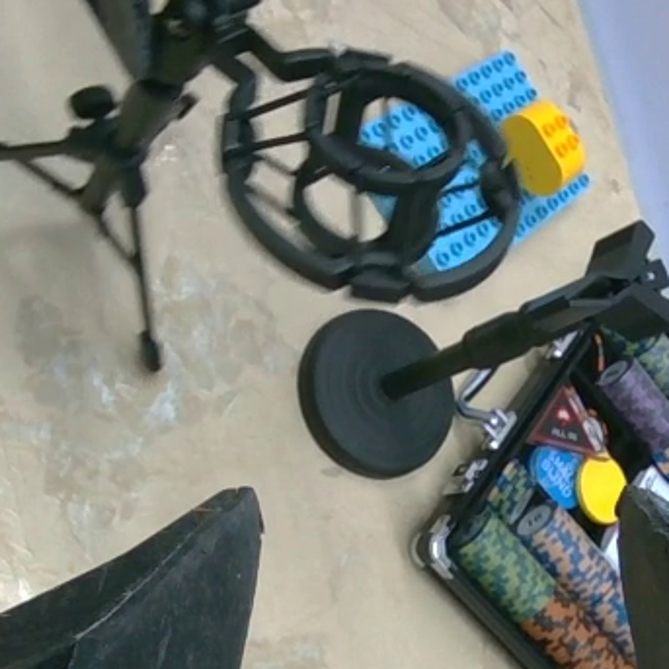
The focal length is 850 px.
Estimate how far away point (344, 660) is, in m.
0.499
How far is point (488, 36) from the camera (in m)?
0.694
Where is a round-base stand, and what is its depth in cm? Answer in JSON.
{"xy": [379, 432], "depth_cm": 53.0}
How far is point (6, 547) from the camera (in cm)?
40.9
